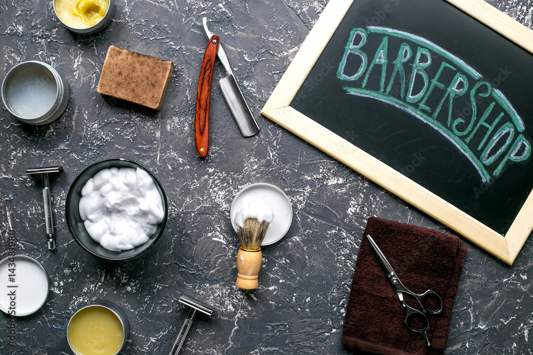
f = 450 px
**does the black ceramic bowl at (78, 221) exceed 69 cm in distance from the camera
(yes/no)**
no

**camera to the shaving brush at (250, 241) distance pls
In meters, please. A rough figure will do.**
Estimated at 0.56 m.

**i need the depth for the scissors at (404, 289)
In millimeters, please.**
Approximately 574 mm.

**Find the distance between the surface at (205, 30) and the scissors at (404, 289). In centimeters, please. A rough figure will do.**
The distance is about 43 cm.

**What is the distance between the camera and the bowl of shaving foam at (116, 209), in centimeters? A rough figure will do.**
Depth: 54 cm.

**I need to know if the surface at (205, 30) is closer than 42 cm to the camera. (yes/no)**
no

